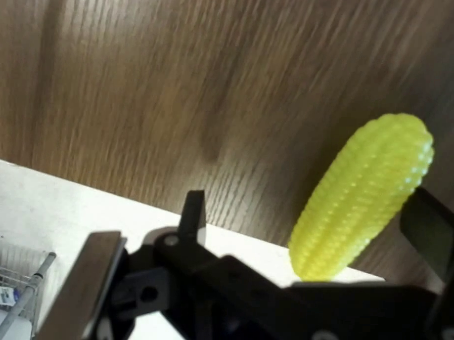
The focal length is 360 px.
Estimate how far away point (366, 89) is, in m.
0.149
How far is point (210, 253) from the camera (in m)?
0.107
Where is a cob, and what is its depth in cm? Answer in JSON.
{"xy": [361, 197], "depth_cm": 14.7}
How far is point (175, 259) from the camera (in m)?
0.104
